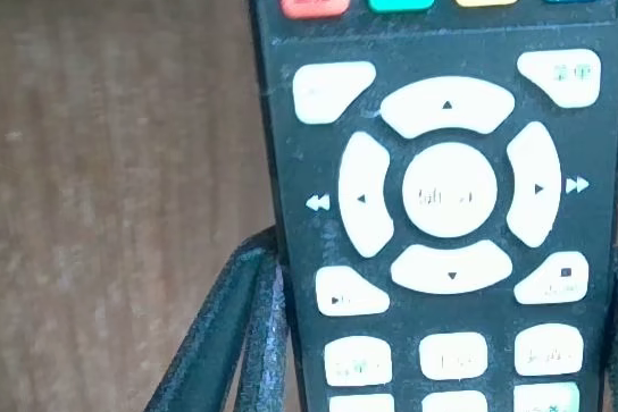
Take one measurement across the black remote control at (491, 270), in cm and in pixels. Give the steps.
True size ≈ 4.6 cm
Edges: (287, 270), (610, 270)
Size in pixels = 610 − 287 = 323 px
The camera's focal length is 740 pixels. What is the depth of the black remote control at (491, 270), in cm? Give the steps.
Distance = focal length × true size / size in pixels = 740 × 4.6 / 323 = 10.5 cm
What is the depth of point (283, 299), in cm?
10.9
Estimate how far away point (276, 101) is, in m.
0.097
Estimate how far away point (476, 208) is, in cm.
10.3
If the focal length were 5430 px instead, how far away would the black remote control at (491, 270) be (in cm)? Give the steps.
Distance = focal length × true size / size in pixels = 5430 × 4.6 / 323 = 77.3 cm
